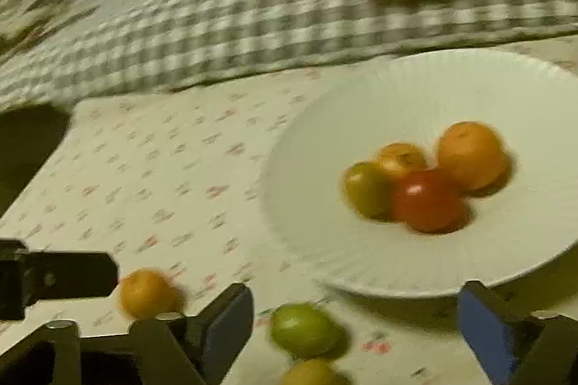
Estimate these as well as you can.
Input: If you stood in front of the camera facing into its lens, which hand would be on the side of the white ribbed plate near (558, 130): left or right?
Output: Left
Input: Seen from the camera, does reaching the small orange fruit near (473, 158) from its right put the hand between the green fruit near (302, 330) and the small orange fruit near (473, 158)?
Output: No
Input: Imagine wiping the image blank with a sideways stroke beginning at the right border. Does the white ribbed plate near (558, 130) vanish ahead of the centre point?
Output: Yes
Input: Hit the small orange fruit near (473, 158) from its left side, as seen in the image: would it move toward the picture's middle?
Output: No
